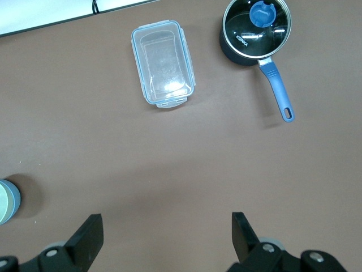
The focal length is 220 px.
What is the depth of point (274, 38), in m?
0.545
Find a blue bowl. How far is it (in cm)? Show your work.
Position in the image: (17, 201)
Edge pixels: (10, 182), (10, 218)
Size in pixels = 218 - 182 = 36 px
Actual size ≈ 10.0 cm
Distance from the camera = focal length · actual size / size in pixels = 220 · 10.0 / 36 = 61.1 cm
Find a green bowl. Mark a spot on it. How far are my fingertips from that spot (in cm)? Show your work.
Where the fingertips would meet: at (168, 216), depth ≈ 16.4 cm
Green bowl: at (4, 203), depth ≈ 58.8 cm
Forward = object depth - fingertip depth = 58.8 - 16.4 = 42.4 cm
Right of the fingertips ≈ -47.2 cm
Down from the fingertips ≈ 12.0 cm
Straight-line distance = √(forward² + right² + down²) = √(42.4² + (-47.2)² + 12.0²) = 64.6 cm
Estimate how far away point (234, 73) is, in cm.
62.9
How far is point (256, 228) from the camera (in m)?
0.638
